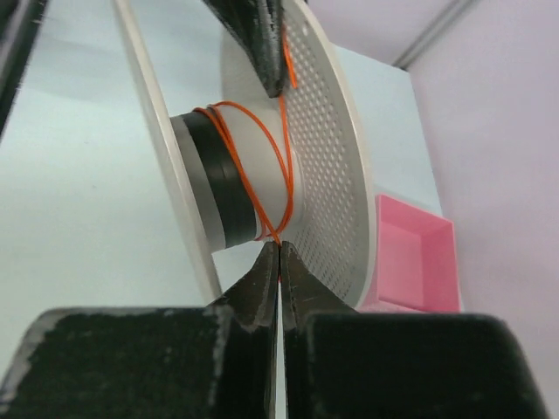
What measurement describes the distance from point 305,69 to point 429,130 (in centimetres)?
67.9

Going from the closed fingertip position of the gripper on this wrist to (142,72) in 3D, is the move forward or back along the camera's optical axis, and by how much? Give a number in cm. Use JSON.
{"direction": "back", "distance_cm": 3.8}

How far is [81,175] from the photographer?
1.359 feet

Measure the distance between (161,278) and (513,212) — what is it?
1.784ft

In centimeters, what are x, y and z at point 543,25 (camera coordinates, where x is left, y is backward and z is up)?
(-41.8, -54.4, 29.9)

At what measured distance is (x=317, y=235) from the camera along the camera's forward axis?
0.18 metres

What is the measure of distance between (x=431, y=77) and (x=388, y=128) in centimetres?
18.1

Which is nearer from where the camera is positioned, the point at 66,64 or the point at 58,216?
the point at 58,216

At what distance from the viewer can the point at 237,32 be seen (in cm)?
16.6

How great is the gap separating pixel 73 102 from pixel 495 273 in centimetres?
68.4

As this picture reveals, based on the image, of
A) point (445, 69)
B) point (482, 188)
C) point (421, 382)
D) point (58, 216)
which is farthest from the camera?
point (445, 69)

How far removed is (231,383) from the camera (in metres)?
0.04

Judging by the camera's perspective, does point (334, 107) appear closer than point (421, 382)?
No

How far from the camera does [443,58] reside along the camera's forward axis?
727 mm

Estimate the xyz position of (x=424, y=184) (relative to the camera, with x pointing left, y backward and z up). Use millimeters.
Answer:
(-281, -676, 54)

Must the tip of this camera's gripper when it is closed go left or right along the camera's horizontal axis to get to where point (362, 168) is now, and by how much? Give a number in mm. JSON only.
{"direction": "right", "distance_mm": 30}

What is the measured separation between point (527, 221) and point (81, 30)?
728 millimetres

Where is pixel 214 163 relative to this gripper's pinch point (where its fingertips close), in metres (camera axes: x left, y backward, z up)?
(0.032, -0.016, 0.040)

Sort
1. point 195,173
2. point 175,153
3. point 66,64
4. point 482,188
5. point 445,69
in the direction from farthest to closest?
point 445,69 > point 482,188 > point 66,64 > point 195,173 > point 175,153

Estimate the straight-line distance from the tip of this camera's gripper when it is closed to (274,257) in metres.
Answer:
0.03

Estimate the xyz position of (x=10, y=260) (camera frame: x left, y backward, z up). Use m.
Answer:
(0.285, -0.352, -0.051)

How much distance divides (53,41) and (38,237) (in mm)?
284

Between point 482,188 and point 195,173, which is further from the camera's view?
point 482,188

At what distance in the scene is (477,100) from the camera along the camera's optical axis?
2.088 feet

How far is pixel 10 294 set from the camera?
1.121ft

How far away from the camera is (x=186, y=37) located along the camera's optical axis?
564 millimetres

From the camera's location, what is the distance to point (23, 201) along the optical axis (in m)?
0.38
